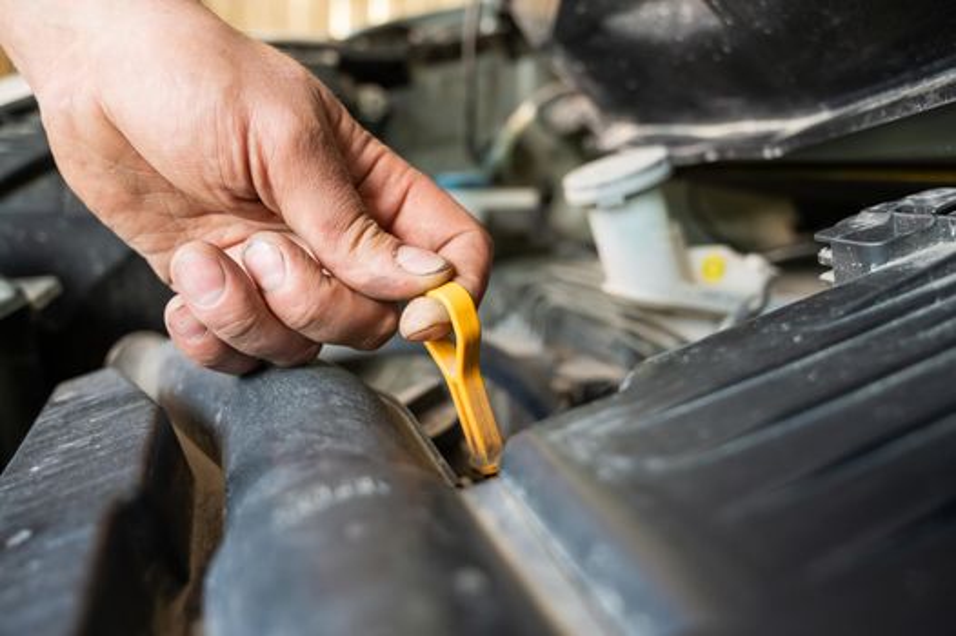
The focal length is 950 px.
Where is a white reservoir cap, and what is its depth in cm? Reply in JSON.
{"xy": [617, 177], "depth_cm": 44.4}
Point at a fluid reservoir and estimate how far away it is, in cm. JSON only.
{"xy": [657, 238], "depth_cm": 46.4}
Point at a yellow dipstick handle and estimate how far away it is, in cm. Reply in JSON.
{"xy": [468, 377], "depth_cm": 31.3}
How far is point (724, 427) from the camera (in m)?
0.229
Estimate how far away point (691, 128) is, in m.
0.486
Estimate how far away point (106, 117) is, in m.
0.351
